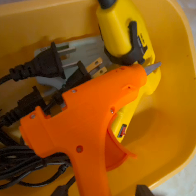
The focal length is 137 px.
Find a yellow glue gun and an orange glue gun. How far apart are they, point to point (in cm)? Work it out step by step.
Yellow glue gun: at (121, 36), depth ≈ 11.1 cm
Orange glue gun: at (85, 121), depth ≈ 9.3 cm
Offset across the image ≈ 6.9 cm
Depth offset = 11.1 - 9.3 = 1.8 cm
Total distance = √(offset across the image² + depth offset²) = √(6.9² + 1.8²) = 7.1 cm
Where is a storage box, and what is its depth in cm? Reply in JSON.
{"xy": [185, 99], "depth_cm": 15.6}
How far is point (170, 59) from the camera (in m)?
0.152
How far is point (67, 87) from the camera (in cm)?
12.1
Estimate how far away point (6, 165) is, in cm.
11.4
